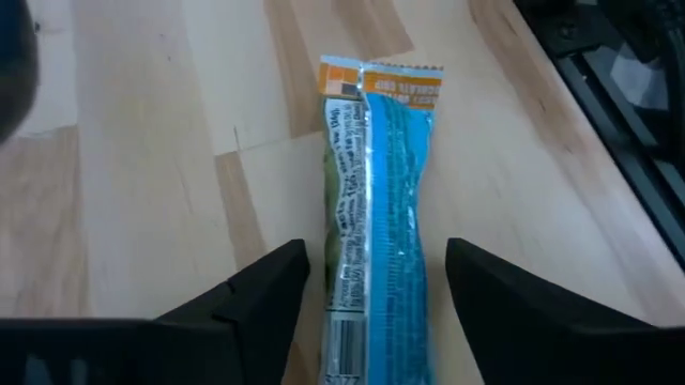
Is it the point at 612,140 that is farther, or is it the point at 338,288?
the point at 612,140

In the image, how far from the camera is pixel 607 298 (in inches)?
4.22

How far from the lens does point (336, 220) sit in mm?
91

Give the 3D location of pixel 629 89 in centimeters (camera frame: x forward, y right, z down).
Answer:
(13.1, 10.9, -4.1)

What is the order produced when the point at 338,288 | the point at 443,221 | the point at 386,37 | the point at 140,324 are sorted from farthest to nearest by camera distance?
the point at 386,37 → the point at 443,221 → the point at 338,288 → the point at 140,324

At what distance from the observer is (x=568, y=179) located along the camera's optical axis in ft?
0.390

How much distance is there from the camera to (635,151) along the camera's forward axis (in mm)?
124

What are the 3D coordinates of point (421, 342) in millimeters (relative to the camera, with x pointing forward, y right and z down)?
(87, 19, 37)

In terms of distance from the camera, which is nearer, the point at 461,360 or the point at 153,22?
the point at 461,360

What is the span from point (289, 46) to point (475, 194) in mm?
86

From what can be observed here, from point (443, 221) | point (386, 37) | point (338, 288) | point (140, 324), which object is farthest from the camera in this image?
point (386, 37)

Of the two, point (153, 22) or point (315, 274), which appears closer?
point (315, 274)

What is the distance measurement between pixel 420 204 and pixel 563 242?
0.158ft

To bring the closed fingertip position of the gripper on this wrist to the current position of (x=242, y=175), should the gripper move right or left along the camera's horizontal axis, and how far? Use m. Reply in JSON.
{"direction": "left", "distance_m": 0.043}

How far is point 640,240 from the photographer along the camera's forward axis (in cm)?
11.4

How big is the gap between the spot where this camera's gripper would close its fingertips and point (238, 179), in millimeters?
51

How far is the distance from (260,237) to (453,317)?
2.48 inches

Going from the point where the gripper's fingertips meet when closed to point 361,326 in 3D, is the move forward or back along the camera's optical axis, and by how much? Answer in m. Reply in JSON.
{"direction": "back", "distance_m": 0.026}

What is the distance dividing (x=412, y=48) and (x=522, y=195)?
68 millimetres

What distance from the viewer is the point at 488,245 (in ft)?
0.362

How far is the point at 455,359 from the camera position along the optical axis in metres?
0.099

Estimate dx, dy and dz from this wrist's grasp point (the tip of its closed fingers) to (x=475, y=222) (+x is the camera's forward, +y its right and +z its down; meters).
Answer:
(0.003, 0.032, -0.010)

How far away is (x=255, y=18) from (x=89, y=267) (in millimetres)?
103

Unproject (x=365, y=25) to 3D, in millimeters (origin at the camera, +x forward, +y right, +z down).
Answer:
(134, 8, -67)

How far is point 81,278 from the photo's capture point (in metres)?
0.100

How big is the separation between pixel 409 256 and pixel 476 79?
0.256ft

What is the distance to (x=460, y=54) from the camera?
133 mm
